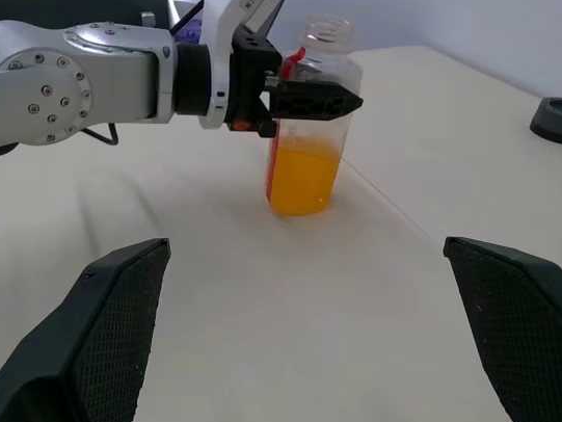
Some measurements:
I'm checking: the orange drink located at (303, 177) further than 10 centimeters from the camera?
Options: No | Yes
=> Yes
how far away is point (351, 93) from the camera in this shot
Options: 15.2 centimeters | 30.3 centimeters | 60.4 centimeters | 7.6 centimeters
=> 30.3 centimeters
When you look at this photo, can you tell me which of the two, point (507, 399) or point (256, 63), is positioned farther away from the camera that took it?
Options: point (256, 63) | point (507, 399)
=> point (256, 63)
